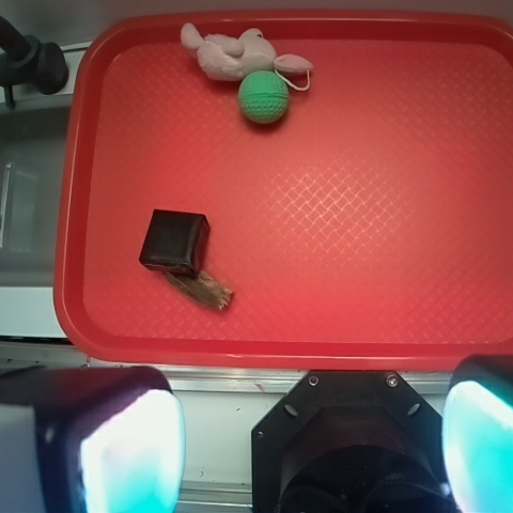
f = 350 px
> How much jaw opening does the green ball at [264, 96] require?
4.2 cm
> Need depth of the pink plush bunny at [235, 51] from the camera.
29.0 cm
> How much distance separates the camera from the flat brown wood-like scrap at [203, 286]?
28.5 cm
